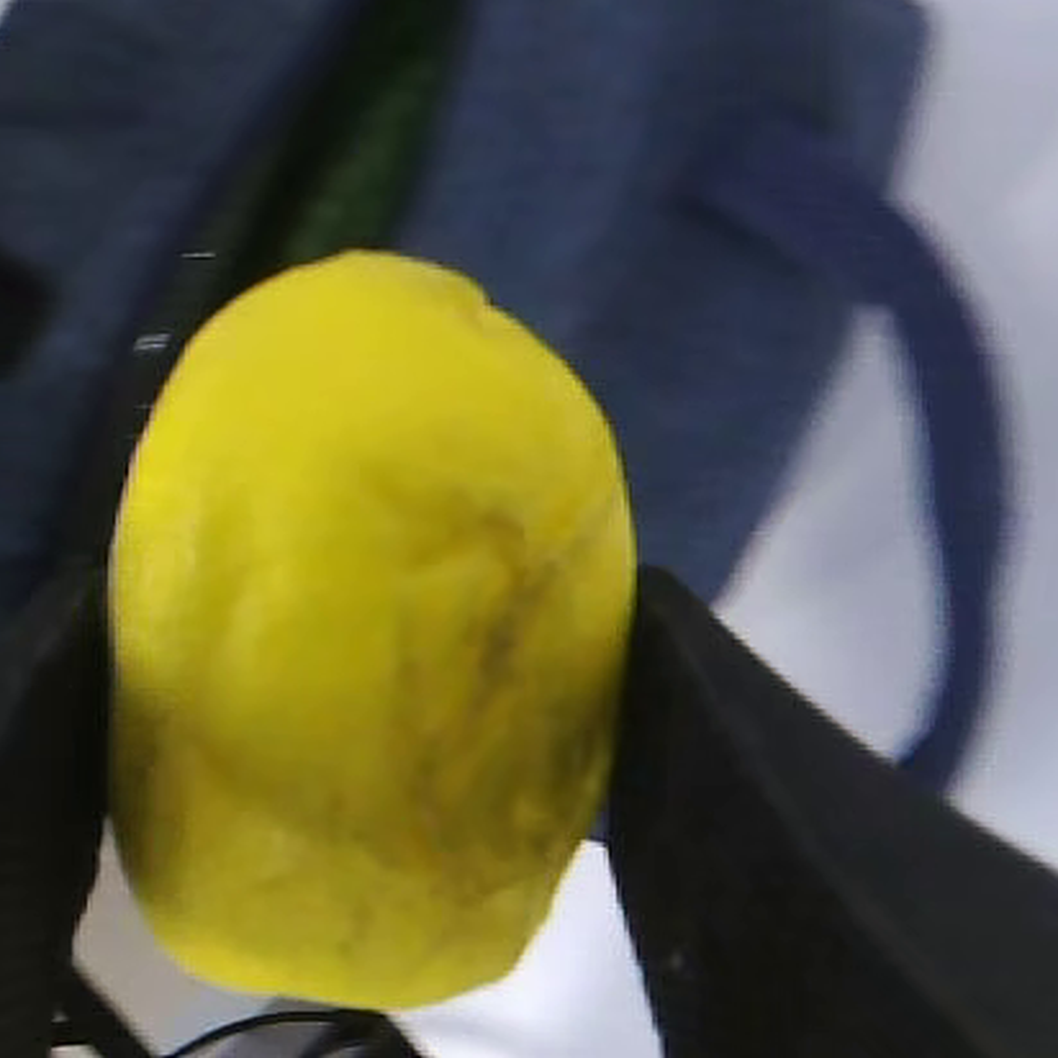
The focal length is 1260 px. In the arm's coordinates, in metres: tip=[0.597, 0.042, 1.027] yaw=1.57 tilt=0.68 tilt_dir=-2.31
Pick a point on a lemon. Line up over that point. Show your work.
Lemon: at (365, 702)
Spot straight below the gripper: (352, 658)
Error right in the picture ≈ 0.012 m
Error up in the picture ≈ 0.001 m
Picture right, in the arm's axes = (cos(yaw), sin(yaw)) = (cos(1.57), sin(1.57)) = (0.001, 1.000)
Picture up, in the arm's axes = (-sin(yaw), cos(yaw)) = (-1.000, 0.001)
Move = error right × picture right + error up × picture up = 0.012 × (0.001, 1.000) + 0.001 × (-1.000, 0.001) = (-0.001, 0.012) m
Target = tip + move = (0.597, 0.042) + (-0.001, 0.012) = (0.596, 0.054) m
Distance to move = √((-0.001)² + 0.012²) = 0.012 m
Lined up before the move (within 0.02 m)? 0.012 < 0.02, so yes
